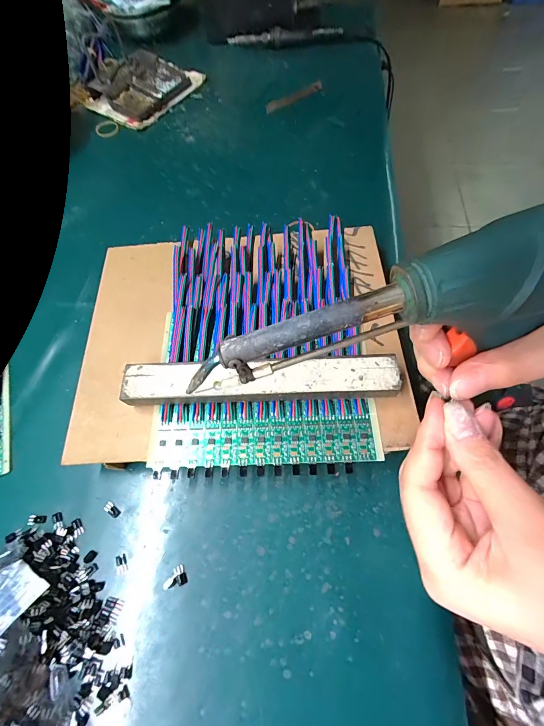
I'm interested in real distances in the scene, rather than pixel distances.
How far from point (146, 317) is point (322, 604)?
0.844ft

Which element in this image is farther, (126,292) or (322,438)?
(126,292)

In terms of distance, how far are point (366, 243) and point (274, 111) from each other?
30.4 centimetres

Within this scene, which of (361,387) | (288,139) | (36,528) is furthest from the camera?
(288,139)

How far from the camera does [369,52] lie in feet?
1.723

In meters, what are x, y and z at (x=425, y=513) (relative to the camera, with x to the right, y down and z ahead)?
(0.073, 0.071, 0.152)

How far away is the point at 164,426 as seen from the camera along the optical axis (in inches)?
9.36

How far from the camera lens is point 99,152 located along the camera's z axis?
47.4 cm

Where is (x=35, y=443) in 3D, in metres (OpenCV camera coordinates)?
(-0.204, 0.069, 0.277)

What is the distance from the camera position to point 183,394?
227 millimetres

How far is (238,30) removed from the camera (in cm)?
52.2

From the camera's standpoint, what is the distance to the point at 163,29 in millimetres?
550

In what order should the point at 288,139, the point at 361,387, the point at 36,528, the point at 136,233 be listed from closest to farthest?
the point at 361,387
the point at 36,528
the point at 136,233
the point at 288,139

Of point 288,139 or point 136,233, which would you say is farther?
point 288,139

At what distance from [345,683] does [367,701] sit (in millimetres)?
15

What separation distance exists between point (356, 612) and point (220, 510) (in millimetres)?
113

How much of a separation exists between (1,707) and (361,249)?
41.0 centimetres

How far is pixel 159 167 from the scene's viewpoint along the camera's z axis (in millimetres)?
424

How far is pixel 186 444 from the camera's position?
231 mm

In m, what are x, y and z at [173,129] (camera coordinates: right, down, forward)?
(-0.138, -0.327, 0.450)

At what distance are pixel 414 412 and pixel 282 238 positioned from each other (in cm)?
19.8

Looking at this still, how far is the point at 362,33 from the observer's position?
53.3cm

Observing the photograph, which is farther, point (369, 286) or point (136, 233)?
point (136, 233)
